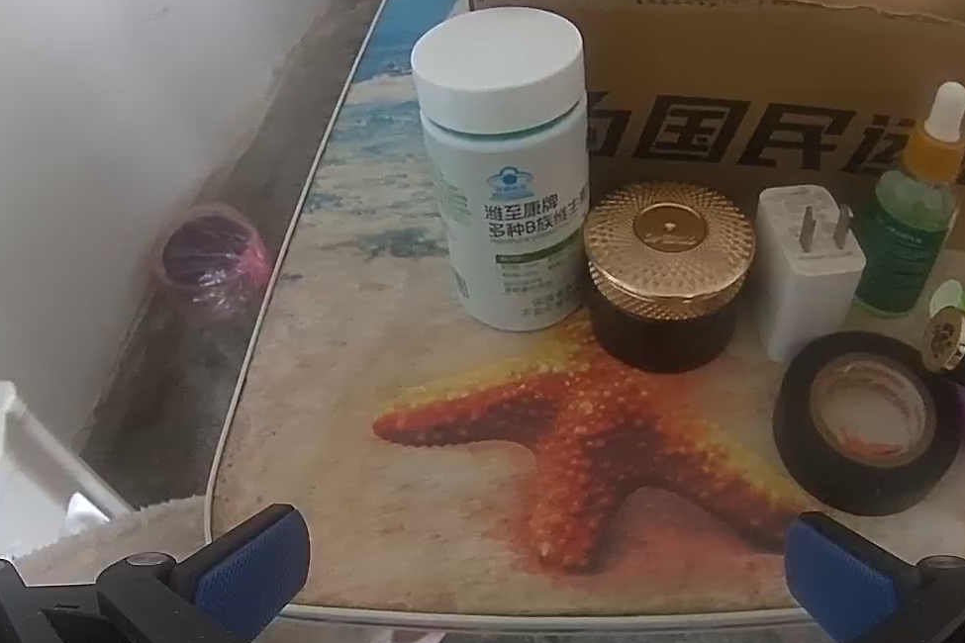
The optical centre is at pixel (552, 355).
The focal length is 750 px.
Estimate the offset from the camera to the white plug charger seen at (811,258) in centimeters, expressed along x right, y down, z forward.
Answer:
[8.2, -2.6, 21.9]
Output the position of the white bottle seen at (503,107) relative to the camera: x, y, z in centimeters, axes x right, y down, z forward.
Answer:
[-1.1, -6.2, 19.1]
